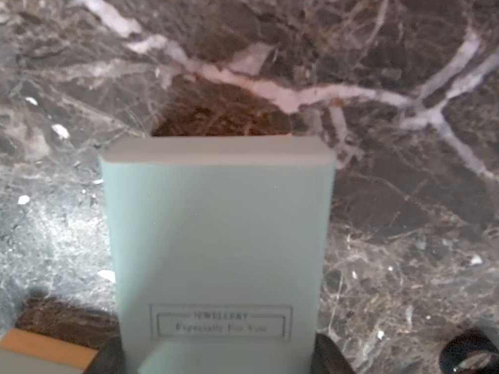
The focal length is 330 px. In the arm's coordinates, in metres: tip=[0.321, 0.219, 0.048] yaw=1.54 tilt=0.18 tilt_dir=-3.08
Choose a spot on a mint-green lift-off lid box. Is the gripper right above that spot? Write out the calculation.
Mint-green lift-off lid box: at (216, 207)
Where the gripper would land: (215, 354)
Gap right in the image ≈ 0.001 m
Gap up in the image ≈ 0.046 m
Image right, in the arm's axes = (cos(yaw), sin(yaw)) = (cos(1.54), sin(1.54)) = (0.031, 1.000)
Image up, in the arm's axes = (-sin(yaw), cos(yaw)) = (-1.000, 0.031)
Move = gap right × image right + gap up × image up = 0.001 × (0.031, 1.000) + 0.046 × (-1.000, 0.031) = (-0.046, 0.002) m
Goal = tip + move = (0.321, 0.219) + (-0.046, 0.002) = (0.275, 0.221) m
Length of the move = √((-0.046)² + 0.002²) = 0.046 m
Lined up (within 0.02 m)? 0.046 ≥ 0.02, so no
